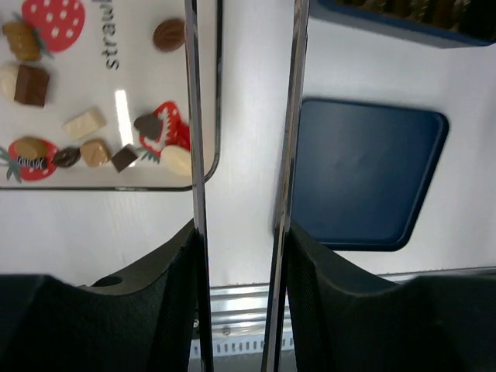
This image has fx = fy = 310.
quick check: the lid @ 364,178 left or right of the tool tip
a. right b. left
a
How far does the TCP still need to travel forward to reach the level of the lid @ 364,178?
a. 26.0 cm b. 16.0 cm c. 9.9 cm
b
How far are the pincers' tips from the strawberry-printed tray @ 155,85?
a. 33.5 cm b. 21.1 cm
b
